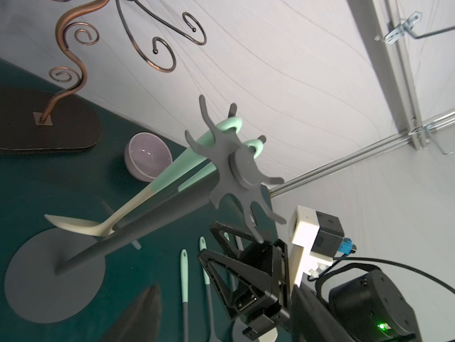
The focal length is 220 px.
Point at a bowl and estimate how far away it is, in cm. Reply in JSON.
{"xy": [147, 156], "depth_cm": 56.2}
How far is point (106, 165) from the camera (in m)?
0.503
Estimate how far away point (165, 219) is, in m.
0.196
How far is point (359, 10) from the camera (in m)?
0.428
